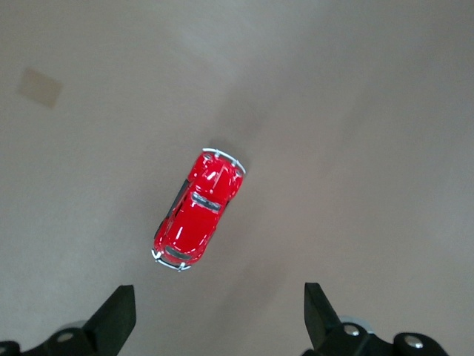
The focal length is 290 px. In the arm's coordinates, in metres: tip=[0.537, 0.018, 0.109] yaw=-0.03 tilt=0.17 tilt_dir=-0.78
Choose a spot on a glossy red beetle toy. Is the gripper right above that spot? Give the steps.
Glossy red beetle toy: pixel (183, 235)
Where the gripper would land: (214, 233)
Gap right in the image ≈ -0.027 m
Gap up in the image ≈ 0.001 m
Image right, in the arm's axes = (cos(yaw), sin(yaw)) = (cos(-0.03), sin(-0.03)) = (1.000, -0.030)
Image up, in the arm's axes = (-sin(yaw), cos(yaw)) = (0.030, 1.000)
Move = gap right × image right + gap up × image up = -0.027 × (1.000, -0.030) + 0.001 × (0.030, 1.000) = (-0.027, 0.002) m
Goal = tip + move = (0.537, 0.018) + (-0.027, 0.002) = (0.510, 0.020) m
Length of the move = √((-0.027)² + 0.002²) = 0.027 m
Lined up (within 0.02 m)? 0.027 ≥ 0.02, so no
